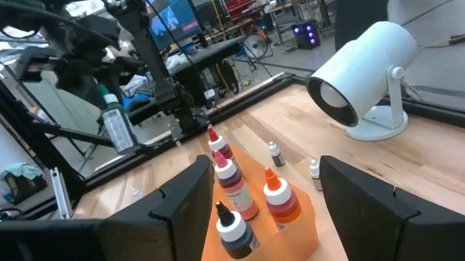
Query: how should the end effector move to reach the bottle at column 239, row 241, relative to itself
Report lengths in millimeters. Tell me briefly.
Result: Head 14mm to the left, 144mm down and 99mm forward.
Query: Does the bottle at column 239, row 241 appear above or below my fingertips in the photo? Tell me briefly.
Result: In the photo, the bottle at column 239, row 241 is below the fingertips.
